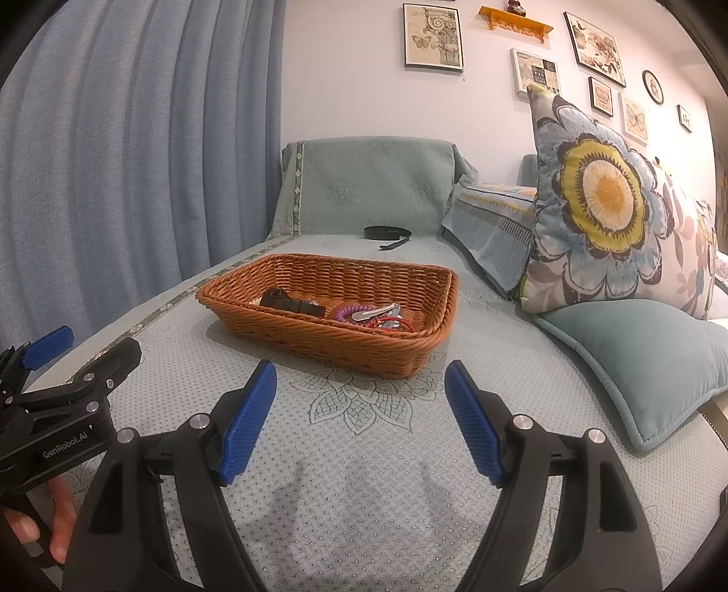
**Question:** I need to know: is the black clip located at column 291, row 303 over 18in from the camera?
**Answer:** No.

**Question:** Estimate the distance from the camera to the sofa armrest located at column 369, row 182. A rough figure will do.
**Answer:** 44in.

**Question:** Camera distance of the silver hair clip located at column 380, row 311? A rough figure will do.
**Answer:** 12in.

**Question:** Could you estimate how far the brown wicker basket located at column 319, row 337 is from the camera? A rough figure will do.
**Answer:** 10in.

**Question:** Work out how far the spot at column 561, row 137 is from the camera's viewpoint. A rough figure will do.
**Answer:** 11in.

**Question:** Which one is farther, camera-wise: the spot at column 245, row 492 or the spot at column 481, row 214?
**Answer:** The spot at column 481, row 214.

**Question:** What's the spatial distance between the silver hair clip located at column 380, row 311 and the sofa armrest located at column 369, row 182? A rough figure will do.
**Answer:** 37in.

